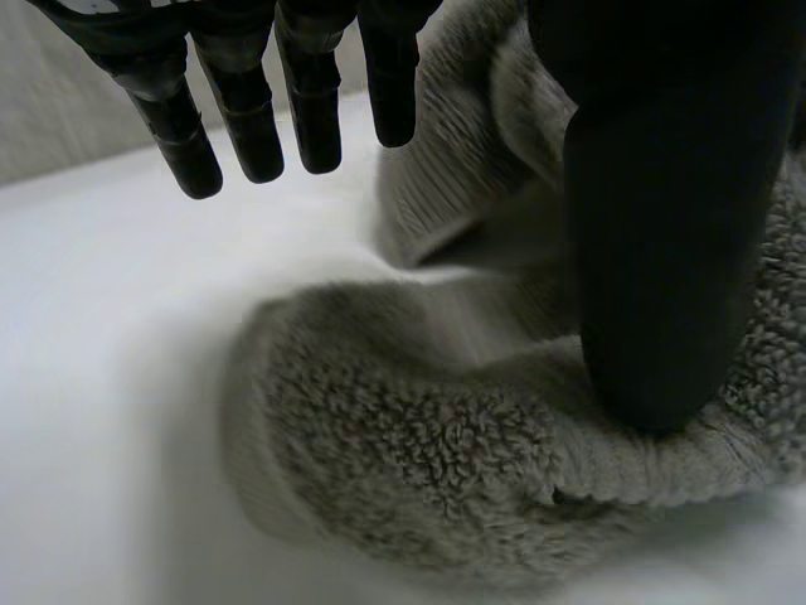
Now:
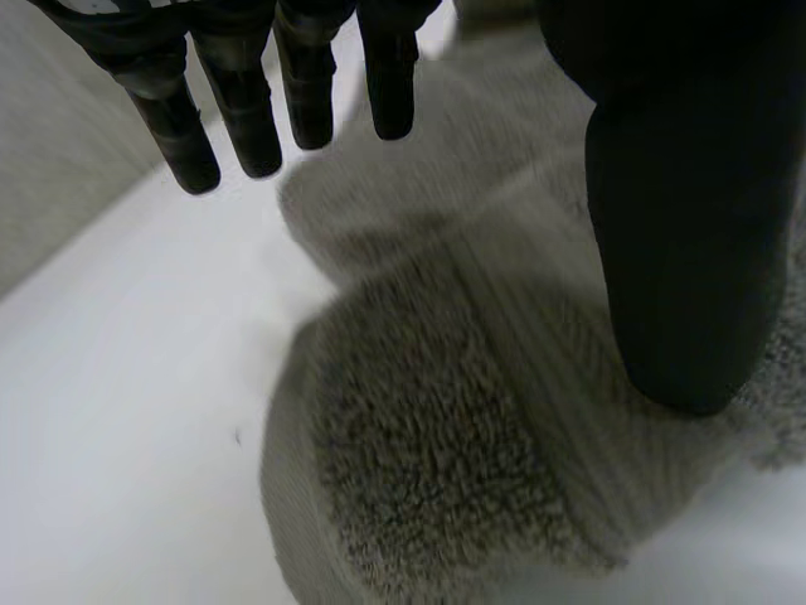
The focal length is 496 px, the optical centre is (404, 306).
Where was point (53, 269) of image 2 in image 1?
out of view
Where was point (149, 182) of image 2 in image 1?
[74, 172]
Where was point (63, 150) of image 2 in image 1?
out of view
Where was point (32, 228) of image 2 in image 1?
out of view
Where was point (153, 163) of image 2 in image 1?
[89, 156]
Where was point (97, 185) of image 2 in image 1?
[14, 155]
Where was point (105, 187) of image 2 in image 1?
[22, 159]
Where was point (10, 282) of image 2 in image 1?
out of view
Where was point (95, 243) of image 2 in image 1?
out of view
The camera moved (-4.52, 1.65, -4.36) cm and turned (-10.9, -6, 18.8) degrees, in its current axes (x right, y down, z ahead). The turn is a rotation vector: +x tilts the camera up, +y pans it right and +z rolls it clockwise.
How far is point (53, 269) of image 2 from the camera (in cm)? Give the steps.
Match in image 1: out of view, so can't triangulate
Depth ≈ 55.2 cm
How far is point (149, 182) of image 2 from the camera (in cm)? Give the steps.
Match in image 1: (74, 172)
Lens distortion: small
Corrected for the turn = (74, 172) rotated by (10.9, 6, -18.8) degrees = (91, 186)
Disparity in x = 91 - 149 = -58 px
Pixels from centre = 91 - 404 = -313 px
Depth = (focal length × move right - pixels from centre × move ahead) / disparity = (496 × (-4.52) - (-313) × (-4.36)) / (-58) = (-2241.92 - 1364.68) / (-58) = -3606.6 / (-58) = 62.2 cm
